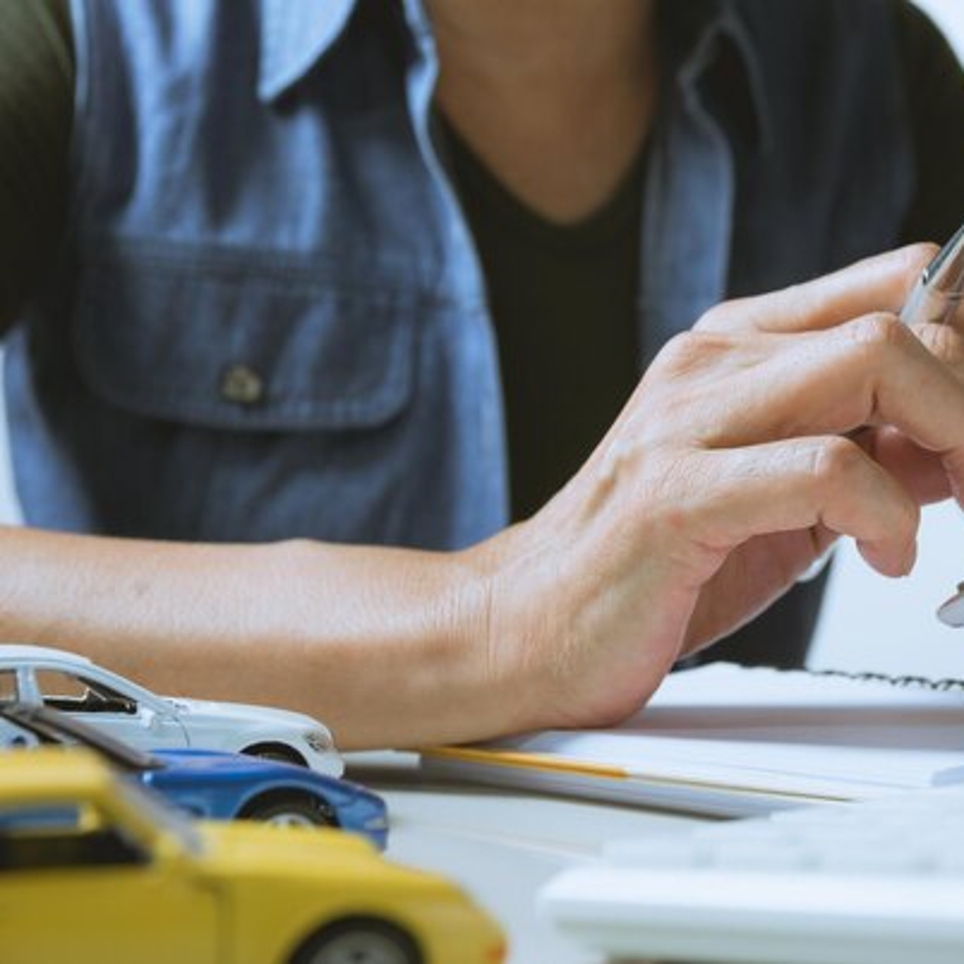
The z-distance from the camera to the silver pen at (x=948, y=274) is 65.0 cm.
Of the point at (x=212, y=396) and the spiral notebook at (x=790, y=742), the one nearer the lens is the spiral notebook at (x=790, y=742).
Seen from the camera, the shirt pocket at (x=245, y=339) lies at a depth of 92.3 cm.
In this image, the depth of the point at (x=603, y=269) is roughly 100.5 cm.
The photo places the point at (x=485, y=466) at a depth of 94.3 cm.
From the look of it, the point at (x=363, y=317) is 94.1 cm from the camera.
